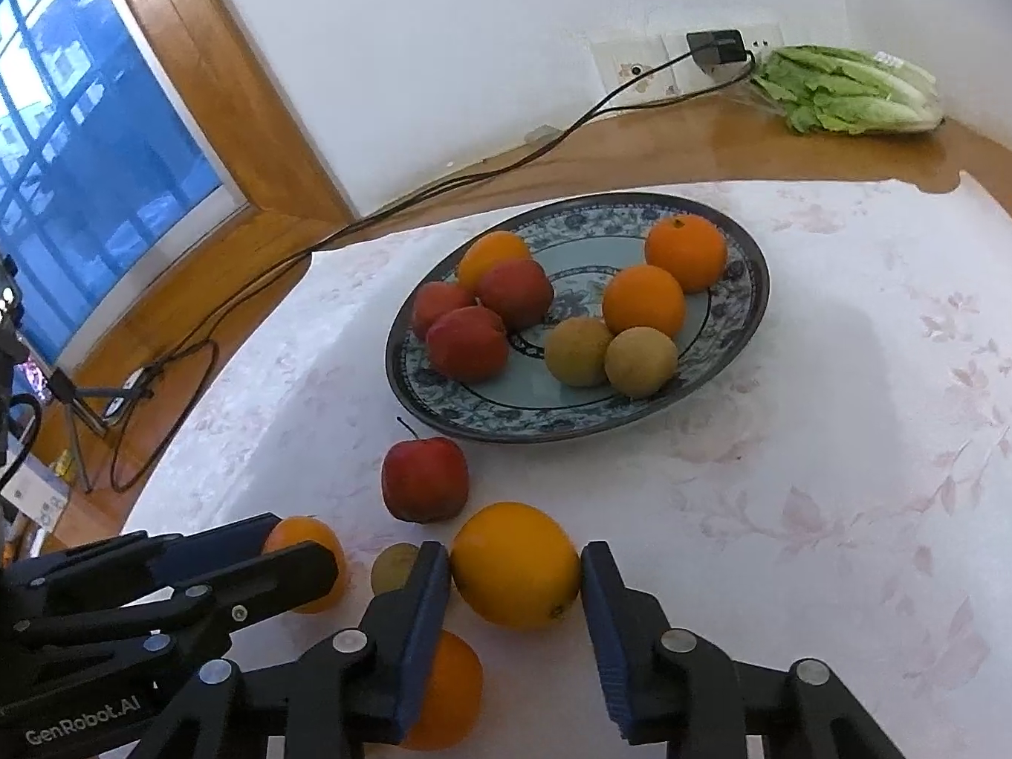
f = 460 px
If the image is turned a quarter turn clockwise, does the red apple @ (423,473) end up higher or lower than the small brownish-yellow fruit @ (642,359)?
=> Higher
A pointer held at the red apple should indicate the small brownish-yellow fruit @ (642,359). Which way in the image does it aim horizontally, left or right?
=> Right
